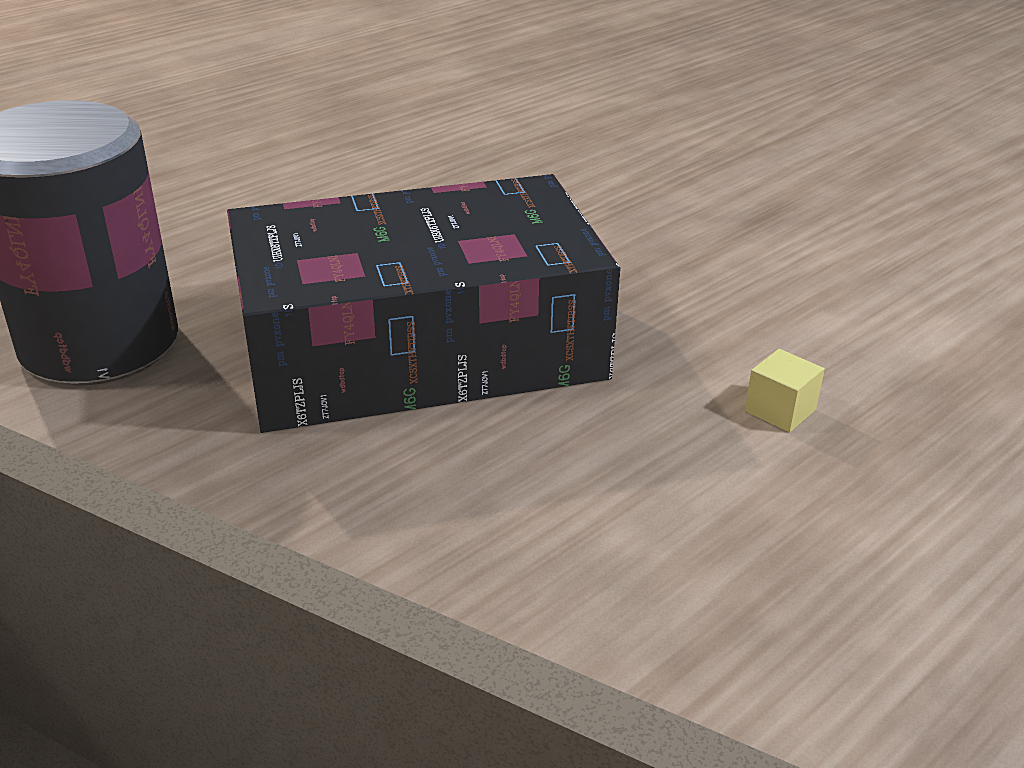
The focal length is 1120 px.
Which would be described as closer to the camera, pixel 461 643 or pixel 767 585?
pixel 461 643

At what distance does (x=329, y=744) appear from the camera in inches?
10.40

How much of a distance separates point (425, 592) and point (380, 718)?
0.527ft

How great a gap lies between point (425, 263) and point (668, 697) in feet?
0.697

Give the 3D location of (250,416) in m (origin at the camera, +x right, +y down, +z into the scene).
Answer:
(-0.115, 0.014, 0.492)

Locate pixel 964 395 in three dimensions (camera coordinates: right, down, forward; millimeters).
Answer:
(208, 5, 512)

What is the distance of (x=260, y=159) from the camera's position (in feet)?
2.343

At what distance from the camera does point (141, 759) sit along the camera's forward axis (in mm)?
323

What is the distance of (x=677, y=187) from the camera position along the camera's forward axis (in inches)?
27.07

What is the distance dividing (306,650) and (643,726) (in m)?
0.078

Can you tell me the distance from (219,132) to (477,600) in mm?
462

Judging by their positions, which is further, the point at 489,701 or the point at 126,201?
the point at 126,201

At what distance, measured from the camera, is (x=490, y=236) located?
50.4cm

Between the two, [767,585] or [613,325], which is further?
[613,325]

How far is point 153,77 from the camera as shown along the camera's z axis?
83.1 centimetres

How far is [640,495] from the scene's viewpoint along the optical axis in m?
0.452

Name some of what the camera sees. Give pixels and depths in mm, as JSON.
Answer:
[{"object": "can", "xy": [81, 244], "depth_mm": 468}]

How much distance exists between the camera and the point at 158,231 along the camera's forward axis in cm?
50.7
